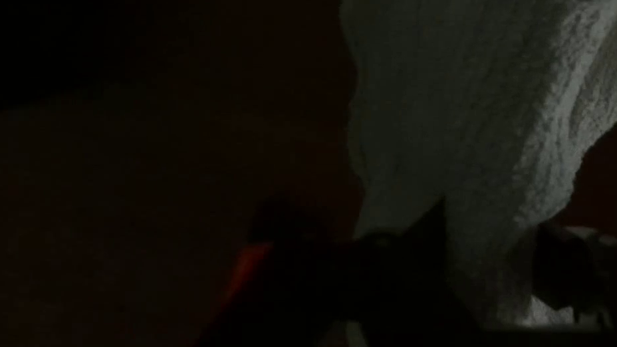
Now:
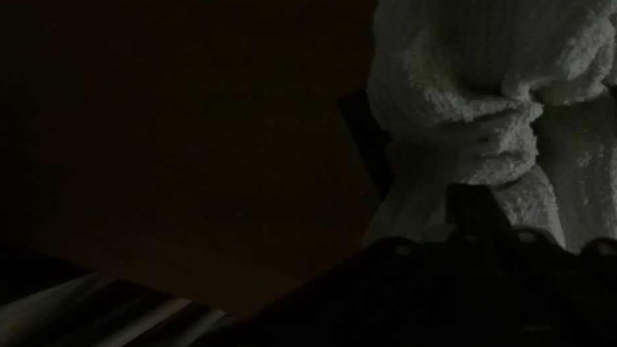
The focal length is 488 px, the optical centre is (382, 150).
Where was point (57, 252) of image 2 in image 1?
out of view
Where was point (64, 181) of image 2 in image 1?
out of view
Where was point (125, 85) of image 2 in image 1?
out of view
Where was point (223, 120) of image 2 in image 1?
out of view
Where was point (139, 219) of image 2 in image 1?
out of view
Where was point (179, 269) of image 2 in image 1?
out of view
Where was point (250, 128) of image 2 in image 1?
out of view
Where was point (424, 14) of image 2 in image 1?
moved
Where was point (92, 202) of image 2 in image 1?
out of view
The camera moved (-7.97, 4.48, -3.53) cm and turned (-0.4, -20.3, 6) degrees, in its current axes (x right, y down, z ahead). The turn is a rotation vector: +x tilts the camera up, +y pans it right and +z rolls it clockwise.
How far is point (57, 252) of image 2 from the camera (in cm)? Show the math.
Match in image 1: out of view, so can't triangulate
Depth: about 62.6 cm
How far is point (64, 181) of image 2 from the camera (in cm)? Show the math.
Match in image 1: out of view, so can't triangulate
Depth: about 56.6 cm
